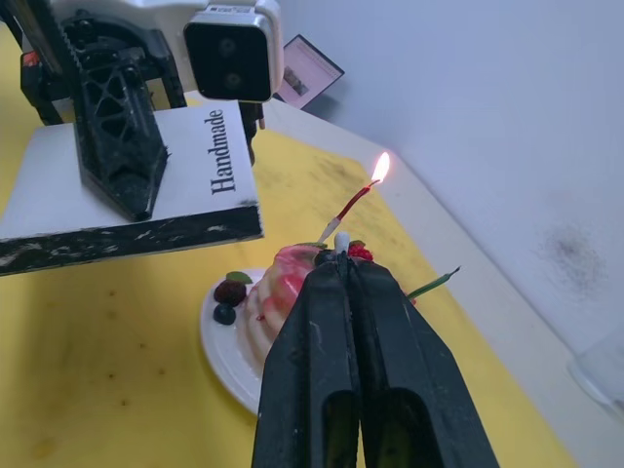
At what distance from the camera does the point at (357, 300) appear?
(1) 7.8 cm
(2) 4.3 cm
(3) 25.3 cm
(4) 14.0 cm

1

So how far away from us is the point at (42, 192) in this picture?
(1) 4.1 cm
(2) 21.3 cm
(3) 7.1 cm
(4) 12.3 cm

4

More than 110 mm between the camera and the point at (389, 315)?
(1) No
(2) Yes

1

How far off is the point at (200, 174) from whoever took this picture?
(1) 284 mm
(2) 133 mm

2

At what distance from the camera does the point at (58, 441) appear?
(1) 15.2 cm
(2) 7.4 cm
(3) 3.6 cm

1

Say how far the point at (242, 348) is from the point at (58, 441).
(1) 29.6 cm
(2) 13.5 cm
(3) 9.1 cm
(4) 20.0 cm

3

